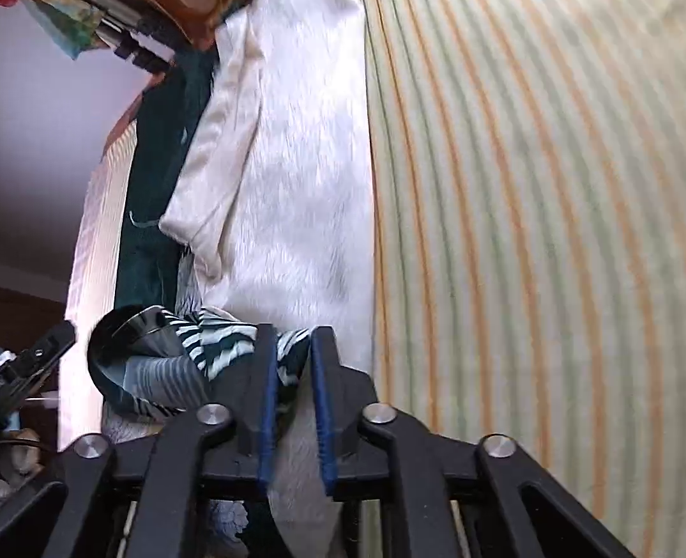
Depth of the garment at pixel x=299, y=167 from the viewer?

Its depth is about 189 millimeters.

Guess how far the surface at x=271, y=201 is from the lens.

About 194 millimeters from the camera.

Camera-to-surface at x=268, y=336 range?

Somewhere near 114 millimeters.

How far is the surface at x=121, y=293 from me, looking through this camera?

Around 304 millimeters.

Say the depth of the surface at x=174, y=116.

Close to 318 millimeters.

